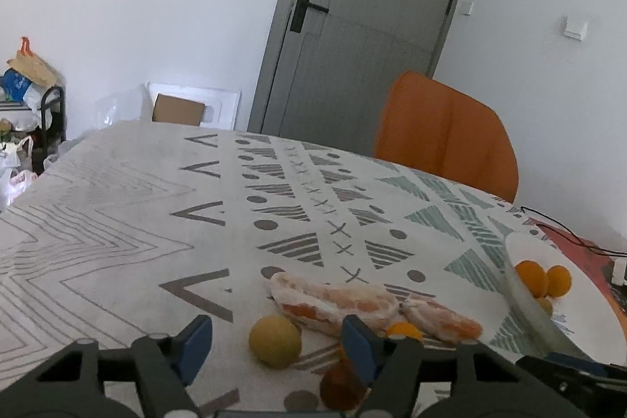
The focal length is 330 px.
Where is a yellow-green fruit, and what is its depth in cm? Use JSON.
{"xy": [274, 341], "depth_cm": 16.1}
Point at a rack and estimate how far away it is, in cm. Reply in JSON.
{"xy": [44, 120], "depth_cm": 121.8}
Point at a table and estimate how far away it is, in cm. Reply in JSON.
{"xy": [103, 221], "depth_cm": 22.5}
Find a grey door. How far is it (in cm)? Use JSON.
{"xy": [353, 34], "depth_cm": 135.5}
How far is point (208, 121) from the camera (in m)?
1.536
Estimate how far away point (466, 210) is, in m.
0.412
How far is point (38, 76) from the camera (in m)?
1.118
